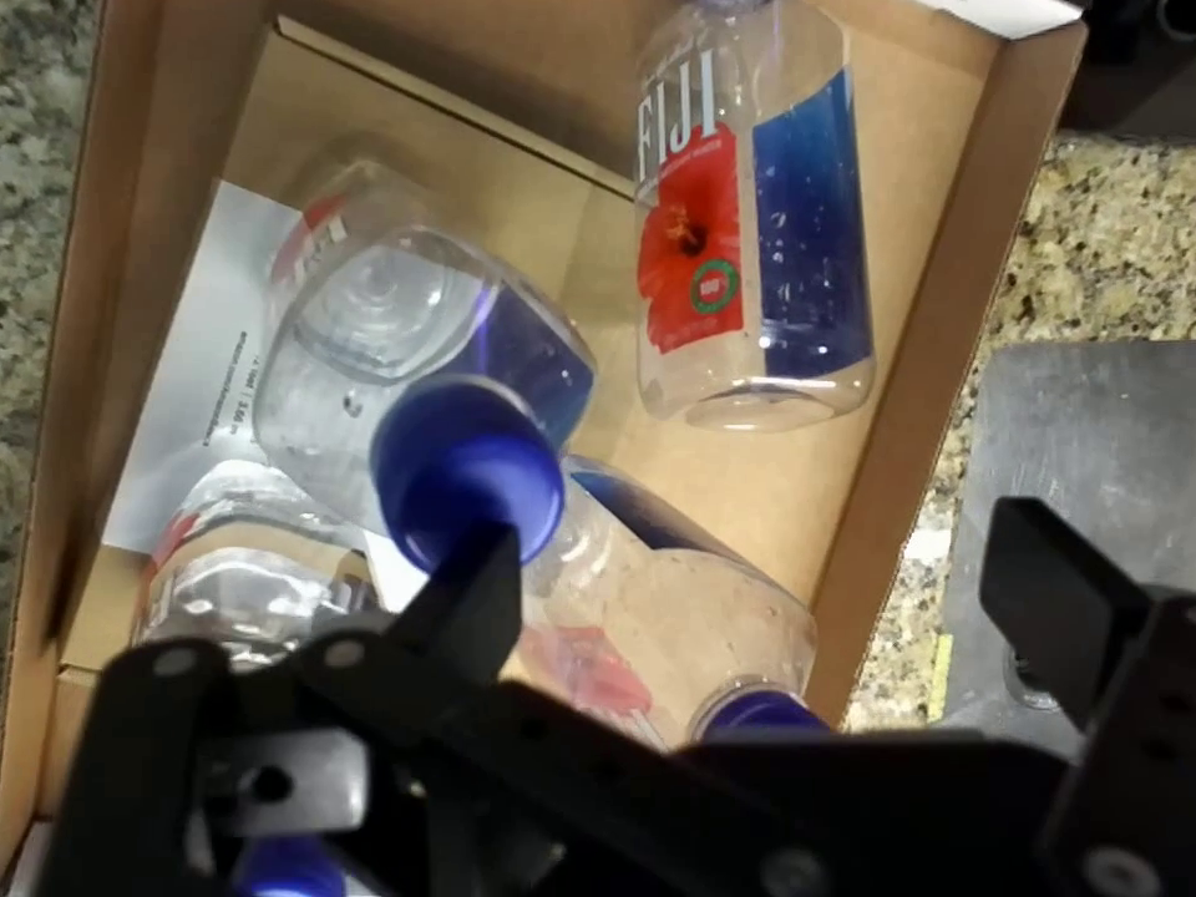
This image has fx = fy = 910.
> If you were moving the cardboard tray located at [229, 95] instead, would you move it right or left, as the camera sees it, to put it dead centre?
right
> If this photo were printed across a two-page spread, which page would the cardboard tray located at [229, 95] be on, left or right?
left
